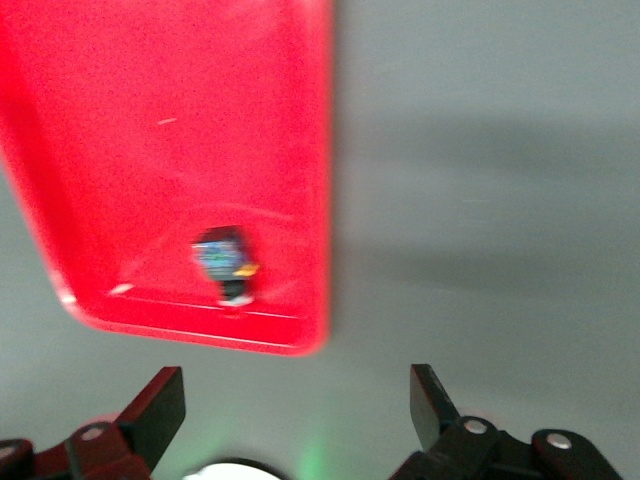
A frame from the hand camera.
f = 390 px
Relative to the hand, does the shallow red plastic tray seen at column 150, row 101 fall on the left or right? left
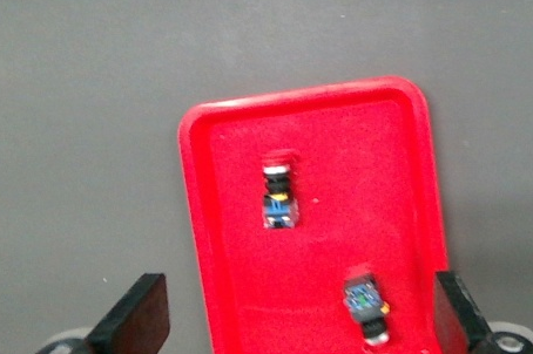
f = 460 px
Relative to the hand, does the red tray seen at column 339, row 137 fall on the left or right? right
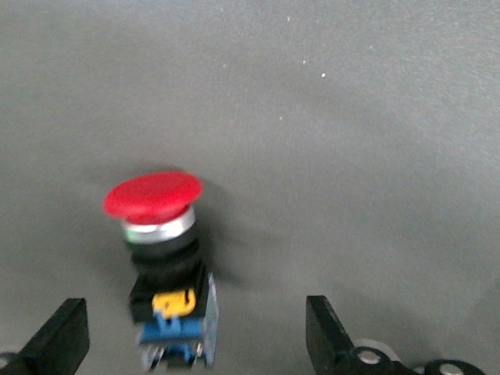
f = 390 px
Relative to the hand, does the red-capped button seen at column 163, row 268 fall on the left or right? left
